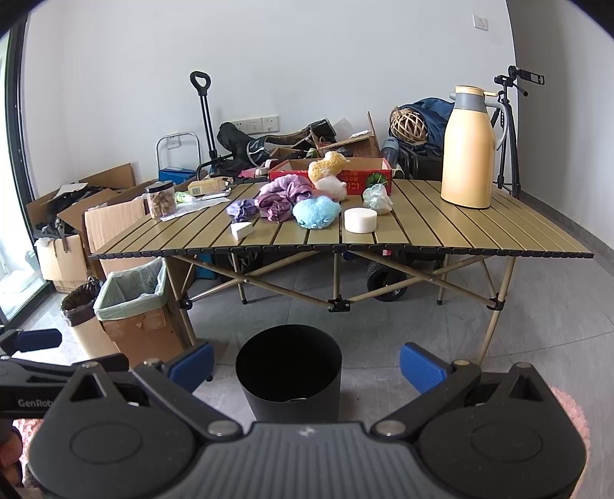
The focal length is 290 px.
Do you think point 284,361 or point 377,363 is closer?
point 284,361

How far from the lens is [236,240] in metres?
0.524

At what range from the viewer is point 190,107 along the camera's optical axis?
131.5cm

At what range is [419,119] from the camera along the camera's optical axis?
1127 mm

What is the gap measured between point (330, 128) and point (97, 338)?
51.84 inches

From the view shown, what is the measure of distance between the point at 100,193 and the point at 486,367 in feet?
7.178

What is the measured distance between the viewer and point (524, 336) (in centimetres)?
86.2

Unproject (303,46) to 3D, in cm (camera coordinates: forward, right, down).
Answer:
(112.2, -2.8, -119.8)

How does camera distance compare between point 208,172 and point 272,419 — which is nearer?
point 272,419

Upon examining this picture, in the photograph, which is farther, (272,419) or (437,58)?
(437,58)

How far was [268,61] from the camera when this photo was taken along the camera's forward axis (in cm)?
117.9

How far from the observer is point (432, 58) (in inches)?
42.10

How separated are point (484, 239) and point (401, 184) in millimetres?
438

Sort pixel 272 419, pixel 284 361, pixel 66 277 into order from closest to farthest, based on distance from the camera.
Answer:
pixel 272 419, pixel 284 361, pixel 66 277

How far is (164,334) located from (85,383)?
0.764m

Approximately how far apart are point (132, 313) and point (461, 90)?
1024mm

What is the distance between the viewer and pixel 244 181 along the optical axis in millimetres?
1026

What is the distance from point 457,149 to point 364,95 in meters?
0.907

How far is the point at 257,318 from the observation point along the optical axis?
3.659 ft

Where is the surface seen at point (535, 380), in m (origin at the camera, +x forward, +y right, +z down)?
(0.066, 0.073, 0.034)

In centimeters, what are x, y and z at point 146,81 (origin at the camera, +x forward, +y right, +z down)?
(121.9, -98.8, -118.8)

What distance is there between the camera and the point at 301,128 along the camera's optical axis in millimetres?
1363

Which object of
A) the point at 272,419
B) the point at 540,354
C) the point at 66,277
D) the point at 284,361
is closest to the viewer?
the point at 272,419
